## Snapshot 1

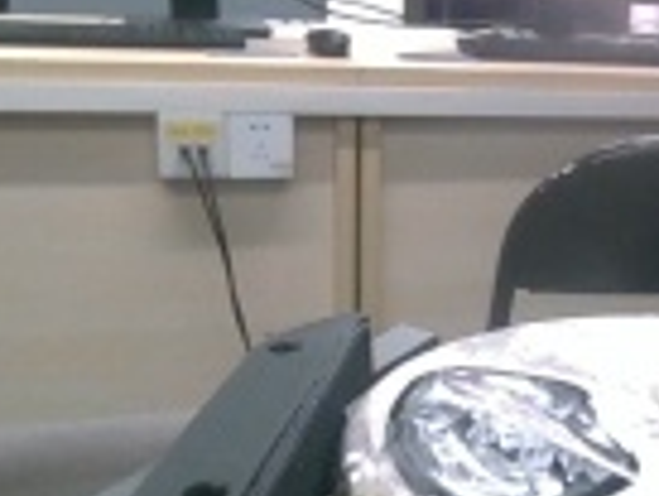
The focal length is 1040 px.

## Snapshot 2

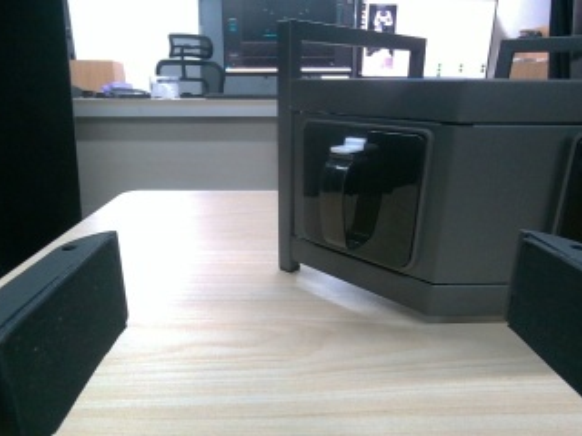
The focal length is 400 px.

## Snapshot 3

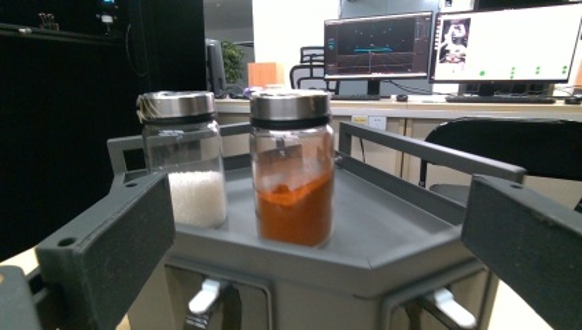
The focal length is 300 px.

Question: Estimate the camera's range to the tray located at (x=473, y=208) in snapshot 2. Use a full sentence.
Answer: In camera coordinates, the tray located at (x=473, y=208) in snapshot 2 has a depth of 0.24 meters.

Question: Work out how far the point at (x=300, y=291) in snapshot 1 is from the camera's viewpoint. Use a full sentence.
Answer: The estimated depth of the point at (x=300, y=291) in snapshot 1 from the camera is 1.57 meters.

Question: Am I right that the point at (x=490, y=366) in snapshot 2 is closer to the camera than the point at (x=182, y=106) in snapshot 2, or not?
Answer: yes

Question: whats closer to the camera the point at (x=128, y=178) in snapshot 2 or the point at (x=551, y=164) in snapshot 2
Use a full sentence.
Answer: Comparing the point at (x=128, y=178) in snapshot 2 and the point at (x=551, y=164) in snapshot 2, the smaller distance from the camera belongs to the point at (x=551, y=164) in snapshot 2.

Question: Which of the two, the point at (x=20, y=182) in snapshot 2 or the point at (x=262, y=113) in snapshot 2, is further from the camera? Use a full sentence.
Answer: Given the point at (x=20, y=182) in snapshot 2 and the point at (x=262, y=113) in snapshot 2, the farther one from the lens is the point at (x=262, y=113) in snapshot 2.

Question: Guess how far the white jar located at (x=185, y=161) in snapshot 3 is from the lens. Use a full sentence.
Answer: From where the picture was taken, the white jar located at (x=185, y=161) in snapshot 3 is about 0.23 meters away.

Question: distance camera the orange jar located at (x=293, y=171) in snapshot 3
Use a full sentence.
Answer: The distance from the camera to the orange jar located at (x=293, y=171) in snapshot 3 is 0.20 meters.

